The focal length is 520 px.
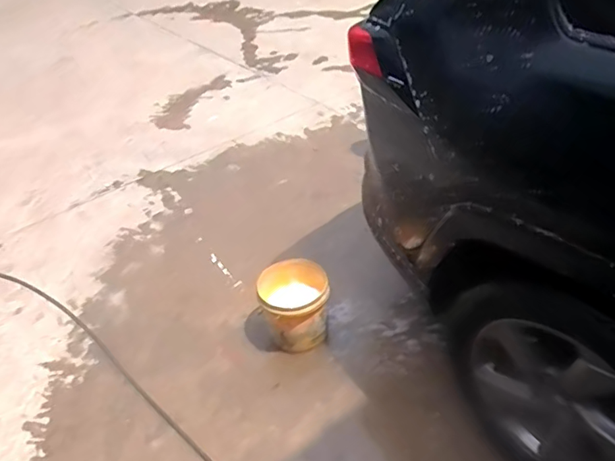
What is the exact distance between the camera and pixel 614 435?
123.3 centimetres

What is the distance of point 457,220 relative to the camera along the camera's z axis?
1.28 metres

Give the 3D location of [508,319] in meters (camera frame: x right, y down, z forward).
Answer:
(0.514, 0.228, 1.366)

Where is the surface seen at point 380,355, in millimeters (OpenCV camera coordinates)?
(260, 448, 1872)

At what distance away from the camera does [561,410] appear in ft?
4.48

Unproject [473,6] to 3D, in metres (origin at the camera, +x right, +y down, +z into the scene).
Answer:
(0.367, -0.498, 1.176)

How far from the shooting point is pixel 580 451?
1.36m

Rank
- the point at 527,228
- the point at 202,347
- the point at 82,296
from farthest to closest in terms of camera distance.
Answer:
the point at 82,296, the point at 202,347, the point at 527,228

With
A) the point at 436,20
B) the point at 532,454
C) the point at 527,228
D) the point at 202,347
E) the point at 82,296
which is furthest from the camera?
the point at 82,296

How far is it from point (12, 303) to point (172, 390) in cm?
88.4

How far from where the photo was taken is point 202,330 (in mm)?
2049

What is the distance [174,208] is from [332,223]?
0.85 metres

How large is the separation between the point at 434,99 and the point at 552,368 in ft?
2.39

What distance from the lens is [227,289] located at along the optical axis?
2.19m

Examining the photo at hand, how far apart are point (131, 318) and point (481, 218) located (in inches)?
56.97

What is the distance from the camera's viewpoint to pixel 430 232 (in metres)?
1.45

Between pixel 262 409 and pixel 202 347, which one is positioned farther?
pixel 202 347

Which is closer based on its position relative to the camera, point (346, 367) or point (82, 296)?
point (346, 367)

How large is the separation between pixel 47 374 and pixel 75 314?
298mm

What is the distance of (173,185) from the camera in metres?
2.83

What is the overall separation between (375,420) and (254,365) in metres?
0.48

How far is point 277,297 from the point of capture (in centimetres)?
190.7
